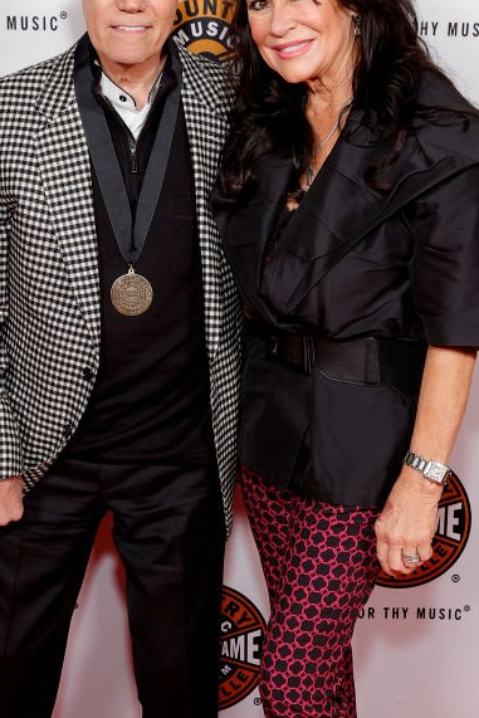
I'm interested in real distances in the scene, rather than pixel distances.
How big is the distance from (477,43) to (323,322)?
34.0 inches

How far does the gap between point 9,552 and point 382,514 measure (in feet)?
2.36

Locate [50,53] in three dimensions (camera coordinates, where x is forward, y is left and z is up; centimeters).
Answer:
(228, 39, 63)

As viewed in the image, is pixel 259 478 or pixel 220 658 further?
pixel 220 658

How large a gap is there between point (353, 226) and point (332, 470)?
40cm

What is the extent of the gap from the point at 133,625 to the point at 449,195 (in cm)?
103

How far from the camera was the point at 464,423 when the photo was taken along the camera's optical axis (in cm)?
246

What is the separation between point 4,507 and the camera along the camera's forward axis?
6.49 feet

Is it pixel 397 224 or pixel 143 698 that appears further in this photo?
pixel 143 698

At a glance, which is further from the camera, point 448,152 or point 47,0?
point 47,0

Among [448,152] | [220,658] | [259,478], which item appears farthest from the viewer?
[220,658]

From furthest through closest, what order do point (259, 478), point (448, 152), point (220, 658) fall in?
point (220, 658) > point (259, 478) > point (448, 152)

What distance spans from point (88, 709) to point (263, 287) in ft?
4.33

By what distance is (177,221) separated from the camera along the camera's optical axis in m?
1.93

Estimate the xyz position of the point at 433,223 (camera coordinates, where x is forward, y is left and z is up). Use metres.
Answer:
(1.69, -0.30, 0.21)

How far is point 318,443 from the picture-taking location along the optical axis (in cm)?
182

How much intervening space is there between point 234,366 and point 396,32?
645 mm

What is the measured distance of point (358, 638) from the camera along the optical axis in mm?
2600

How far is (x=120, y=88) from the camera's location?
6.37ft

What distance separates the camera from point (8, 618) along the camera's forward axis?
6.70 feet

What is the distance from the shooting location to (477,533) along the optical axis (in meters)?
2.55

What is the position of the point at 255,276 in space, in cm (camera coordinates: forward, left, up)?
(185, -3, 14)

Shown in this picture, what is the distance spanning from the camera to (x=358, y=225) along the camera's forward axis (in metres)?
1.74
